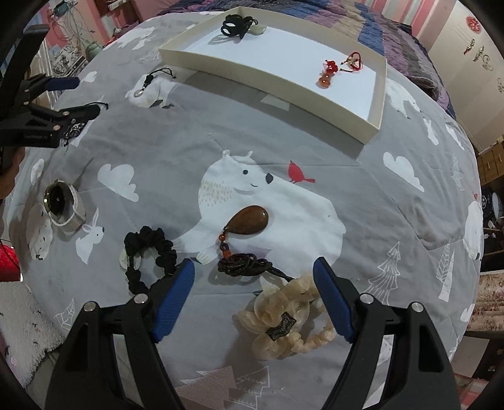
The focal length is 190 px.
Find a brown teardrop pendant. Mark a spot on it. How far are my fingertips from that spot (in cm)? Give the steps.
Where the fingertips would meet: pixel (254, 260), depth ≈ 12.9 cm
Brown teardrop pendant: pixel (249, 221), depth ≈ 16.7 cm
Ahead = object depth − fingertip depth = 16.7 − 12.9 = 3.8 cm
Right of the fingertips ≈ -0.4 cm
Down from the fingertips ≈ -2.4 cm
Distance = √(ahead² + right² + down²) = √(3.8² + (-0.4)² + (-2.4)²) = 4.5 cm
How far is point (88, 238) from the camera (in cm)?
16.3
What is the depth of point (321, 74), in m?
0.23
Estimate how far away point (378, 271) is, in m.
0.16
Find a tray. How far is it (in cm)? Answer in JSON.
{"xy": [280, 61], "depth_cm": 23.3}
